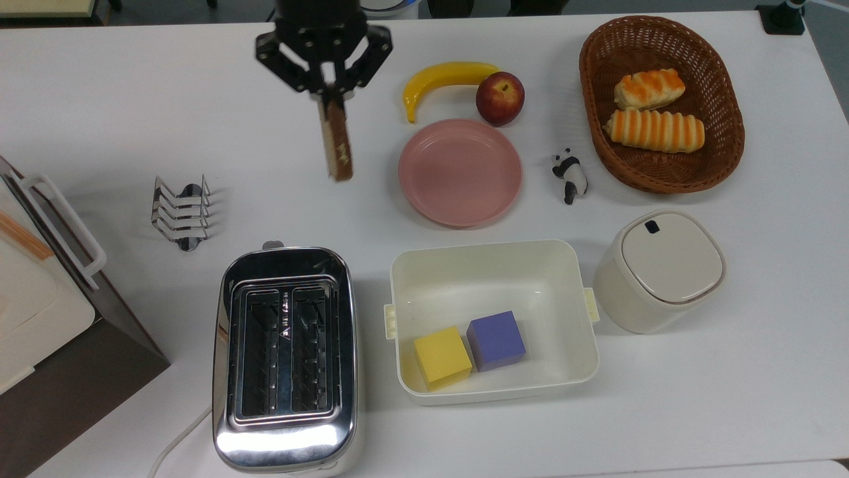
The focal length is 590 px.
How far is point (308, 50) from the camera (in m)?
0.54
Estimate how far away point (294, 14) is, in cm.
49.9
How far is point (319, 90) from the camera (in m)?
0.59
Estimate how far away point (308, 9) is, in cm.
49.2
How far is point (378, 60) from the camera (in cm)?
56.9
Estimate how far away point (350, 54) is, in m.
0.56
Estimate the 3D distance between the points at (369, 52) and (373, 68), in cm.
1.6
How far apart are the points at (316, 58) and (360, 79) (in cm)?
5.0
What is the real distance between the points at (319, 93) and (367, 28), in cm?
8.6
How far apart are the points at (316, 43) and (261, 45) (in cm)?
5.2
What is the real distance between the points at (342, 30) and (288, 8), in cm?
5.8
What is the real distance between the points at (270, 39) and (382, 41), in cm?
10.3
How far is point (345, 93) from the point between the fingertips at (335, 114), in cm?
3.6
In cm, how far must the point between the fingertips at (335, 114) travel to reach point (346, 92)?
3.7
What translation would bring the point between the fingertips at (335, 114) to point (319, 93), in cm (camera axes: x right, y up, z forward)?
-1.0, 1.3, -4.0
